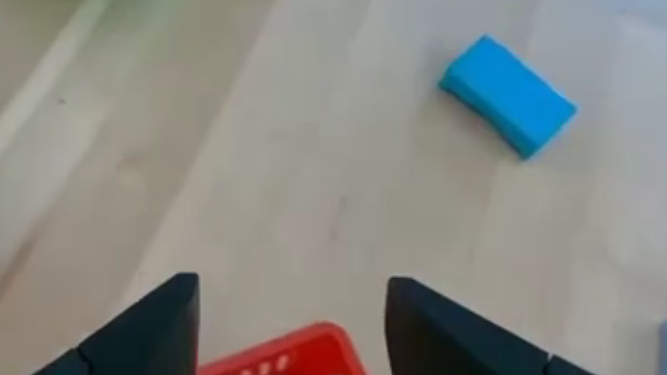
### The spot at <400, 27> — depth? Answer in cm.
About 35.2 cm

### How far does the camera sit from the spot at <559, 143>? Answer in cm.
About 34.3 cm

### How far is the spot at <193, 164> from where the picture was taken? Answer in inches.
About 11.2 in

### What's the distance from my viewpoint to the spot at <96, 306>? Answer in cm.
About 24.7 cm

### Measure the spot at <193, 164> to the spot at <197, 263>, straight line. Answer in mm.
About 50 mm

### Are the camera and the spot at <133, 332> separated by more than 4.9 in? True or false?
False

